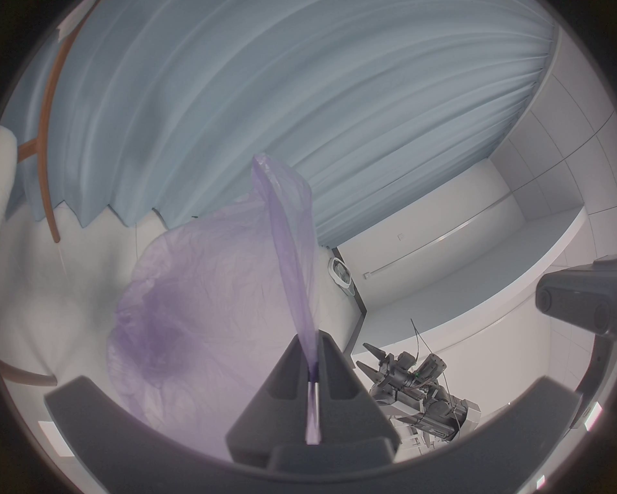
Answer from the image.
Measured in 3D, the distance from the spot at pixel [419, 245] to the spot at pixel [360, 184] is 155 cm.
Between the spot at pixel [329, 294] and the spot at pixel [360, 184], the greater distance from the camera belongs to the spot at pixel [329, 294].
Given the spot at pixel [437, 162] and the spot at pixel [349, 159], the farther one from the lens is the spot at pixel [437, 162].
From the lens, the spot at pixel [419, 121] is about 61 cm away.
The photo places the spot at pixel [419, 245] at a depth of 198 cm.
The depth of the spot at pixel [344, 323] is 162 cm.
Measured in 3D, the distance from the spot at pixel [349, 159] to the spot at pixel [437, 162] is 101 cm.
